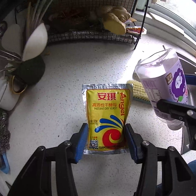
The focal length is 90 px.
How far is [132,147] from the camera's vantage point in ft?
0.24

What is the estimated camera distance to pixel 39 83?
173 millimetres

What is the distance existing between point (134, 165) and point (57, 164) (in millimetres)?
155

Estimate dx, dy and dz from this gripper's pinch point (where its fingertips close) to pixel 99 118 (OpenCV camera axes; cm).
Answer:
(-0.9, -1.6, -2.7)

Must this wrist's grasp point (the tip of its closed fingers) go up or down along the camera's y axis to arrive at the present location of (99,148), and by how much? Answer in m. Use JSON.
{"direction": "down", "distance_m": 0.020}

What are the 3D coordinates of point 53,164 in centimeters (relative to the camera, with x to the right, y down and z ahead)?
(-9.2, 13.0, 13.1)

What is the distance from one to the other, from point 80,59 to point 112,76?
0.08 meters

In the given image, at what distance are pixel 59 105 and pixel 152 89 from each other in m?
0.15

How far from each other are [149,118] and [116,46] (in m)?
0.18

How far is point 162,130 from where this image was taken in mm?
149

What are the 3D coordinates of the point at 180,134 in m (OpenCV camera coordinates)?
(0.200, 0.088, 0.145)

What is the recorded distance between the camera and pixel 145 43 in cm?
20.8

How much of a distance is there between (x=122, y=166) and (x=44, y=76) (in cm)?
24.7

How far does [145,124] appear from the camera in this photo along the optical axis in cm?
15.3

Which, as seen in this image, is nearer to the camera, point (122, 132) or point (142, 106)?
point (122, 132)

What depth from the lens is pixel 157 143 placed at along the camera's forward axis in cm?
14.2

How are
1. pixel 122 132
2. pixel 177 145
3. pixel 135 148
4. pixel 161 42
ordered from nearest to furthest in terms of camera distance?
pixel 135 148 → pixel 122 132 → pixel 177 145 → pixel 161 42

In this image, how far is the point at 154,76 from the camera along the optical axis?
0.242 feet

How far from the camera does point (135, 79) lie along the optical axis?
0.18 m

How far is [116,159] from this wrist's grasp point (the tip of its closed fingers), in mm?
75

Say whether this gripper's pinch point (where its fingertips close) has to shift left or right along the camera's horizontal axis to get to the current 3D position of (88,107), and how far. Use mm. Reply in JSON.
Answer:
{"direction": "left", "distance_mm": 21}

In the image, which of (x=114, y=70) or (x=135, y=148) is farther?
(x=114, y=70)

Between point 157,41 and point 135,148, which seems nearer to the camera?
point 135,148

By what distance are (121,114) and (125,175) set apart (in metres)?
0.14

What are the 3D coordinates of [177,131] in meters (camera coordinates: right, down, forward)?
(0.187, 0.080, 0.146)

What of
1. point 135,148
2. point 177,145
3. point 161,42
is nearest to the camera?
point 135,148

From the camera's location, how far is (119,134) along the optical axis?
0.10 m
